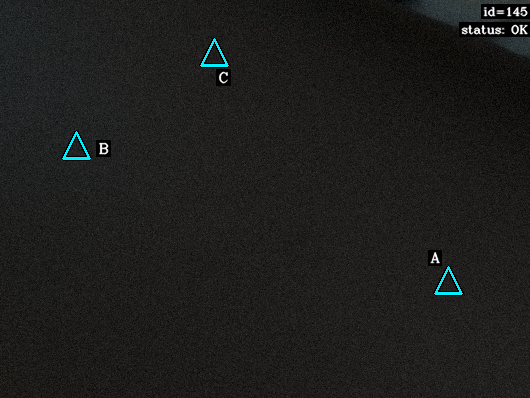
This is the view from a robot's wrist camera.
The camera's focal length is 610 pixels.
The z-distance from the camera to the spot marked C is 73 cm.
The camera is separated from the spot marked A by 52 cm.
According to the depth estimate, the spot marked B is 74 cm from the camera.
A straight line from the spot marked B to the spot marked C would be 19 cm long.
